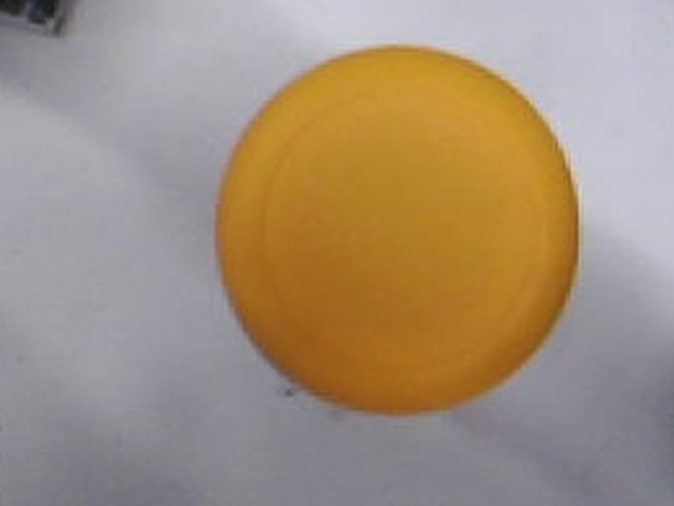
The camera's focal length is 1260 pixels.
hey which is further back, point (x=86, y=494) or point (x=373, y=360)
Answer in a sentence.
I think point (x=86, y=494).
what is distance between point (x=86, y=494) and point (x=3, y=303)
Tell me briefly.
Straight line: 33 millimetres.
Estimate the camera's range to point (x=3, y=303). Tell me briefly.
205 millimetres.
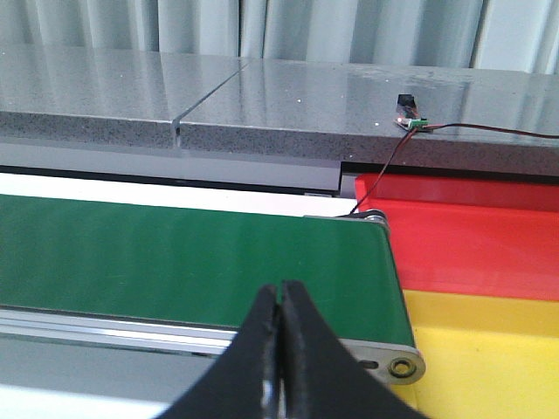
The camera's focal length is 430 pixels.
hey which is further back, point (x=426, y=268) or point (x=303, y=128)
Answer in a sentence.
I think point (x=303, y=128).
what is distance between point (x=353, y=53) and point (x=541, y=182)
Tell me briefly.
Straight line: 787 millimetres.
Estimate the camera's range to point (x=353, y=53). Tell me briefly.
1235 millimetres.
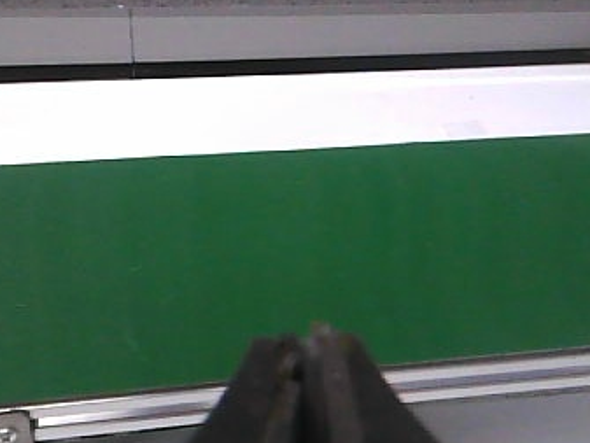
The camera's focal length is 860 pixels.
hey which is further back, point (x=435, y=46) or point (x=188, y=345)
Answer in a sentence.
I think point (x=435, y=46).
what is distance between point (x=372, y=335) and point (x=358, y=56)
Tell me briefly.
Straight line: 346 millimetres.
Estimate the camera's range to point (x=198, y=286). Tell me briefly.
366 millimetres.
